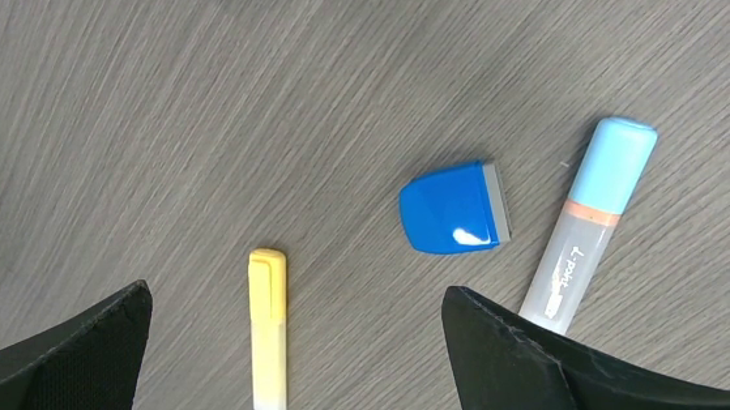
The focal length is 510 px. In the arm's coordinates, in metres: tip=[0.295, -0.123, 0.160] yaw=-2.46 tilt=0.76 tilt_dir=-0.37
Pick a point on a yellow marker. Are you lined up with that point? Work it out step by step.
Yellow marker: pixel (267, 264)
Going straight down, the gripper lands at: (410, 210)
Offset right in the image ≈ -0.087 m
Offset up in the image ≈ -0.042 m
Image right, in the arm's axes = (cos(yaw), sin(yaw)) = (cos(-2.46), sin(-2.46)) = (-0.777, -0.630)
Image up, in the arm's axes = (-sin(yaw), cos(yaw)) = (0.630, -0.777)
Move = offset right · image right + offset up · image up = -0.087 · (-0.777, -0.630) + (-0.042) · (0.630, -0.777) = (0.041, 0.087) m
Target = tip + move = (0.295, -0.123) + (0.041, 0.087) = (0.336, -0.036) m
Length of the move = √(0.041² + 0.087²) = 0.096 m
Lined up (within 0.02 m)? 0.096 ≥ 0.02, so no
